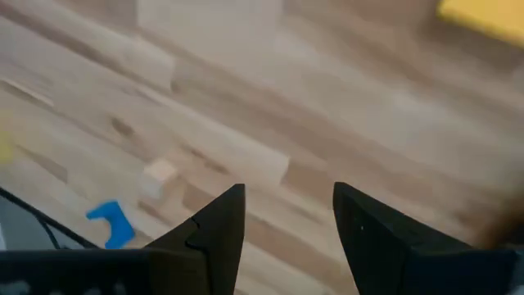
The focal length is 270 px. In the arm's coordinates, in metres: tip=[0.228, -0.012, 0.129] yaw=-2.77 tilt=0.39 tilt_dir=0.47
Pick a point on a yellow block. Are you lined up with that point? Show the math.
Yellow block: pixel (494, 16)
Where the gripper would land: (342, 111)
Gap right in the picture ≈ 0.088 m
Gap up in the picture ≈ 0.071 m
Picture right, in the arm's axes = (cos(yaw), sin(yaw)) = (cos(-2.77), sin(-2.77)) = (-0.932, -0.363)
Picture up, in the arm's axes = (-sin(yaw), cos(yaw)) = (0.363, -0.932)
Move = gap right * picture right + gap up * picture up = 0.088 * (-0.932, -0.363) + 0.071 * (0.363, -0.932) = (-0.056, -0.098) m
Target = tip + move = (0.228, -0.012) + (-0.056, -0.098) = (0.172, -0.110) m
Distance to move = sqrt((-0.056)^2 + (-0.098)^2) = 0.113 m
Lined up (within 0.02 m)? 0.113 >= 0.02, so no
